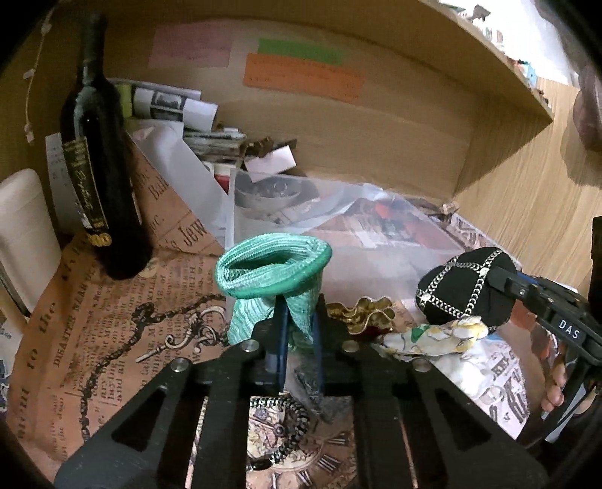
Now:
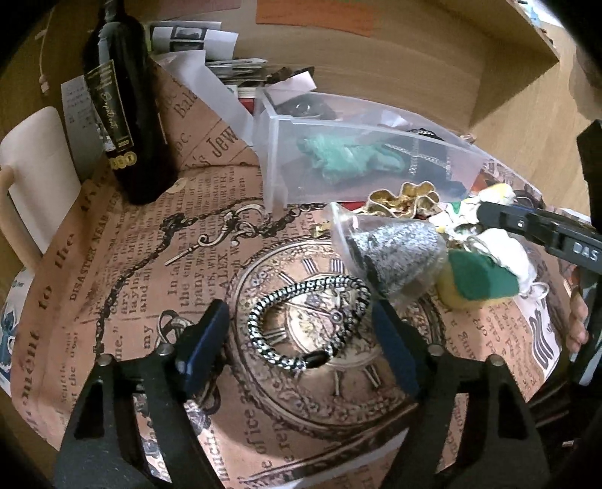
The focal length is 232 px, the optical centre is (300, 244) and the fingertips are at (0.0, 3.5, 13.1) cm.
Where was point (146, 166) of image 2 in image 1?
[121, 245]
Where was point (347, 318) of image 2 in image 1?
[289, 435]
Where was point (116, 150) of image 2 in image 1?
[92, 229]
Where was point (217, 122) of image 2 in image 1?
[187, 213]
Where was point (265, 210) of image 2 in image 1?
[227, 314]
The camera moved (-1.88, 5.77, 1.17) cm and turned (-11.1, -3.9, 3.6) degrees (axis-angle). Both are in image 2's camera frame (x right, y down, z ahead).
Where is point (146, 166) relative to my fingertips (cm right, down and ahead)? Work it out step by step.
Match in image 1: (121, 245)
Lens distortion: too large to triangulate
Estimated depth ~ 19.1 cm
Right of the camera ~ -16.0 cm
Down from the camera ~ -8.0 cm
From the fingertips = (right, down, depth) - fingertips = (-16.0, -8.0, 19.1) - (0.0, 3.5, 13.1) = (-16.0, -11.5, 6.0) cm
Would closing now pinch that exact spot? no
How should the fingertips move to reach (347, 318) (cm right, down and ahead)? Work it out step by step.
Match in image 1: (289, 435)
Lens distortion: too large to triangulate
Estimated depth ~ 12.6 cm
Right of the camera ~ 2.7 cm
Down from the camera ~ 4.3 cm
From the fingertips = (right, down, depth) - fingertips = (2.7, 4.3, 12.6) - (0.0, 3.5, 13.1) = (2.7, 0.8, -0.5) cm
Would closing now pinch that exact spot? maybe
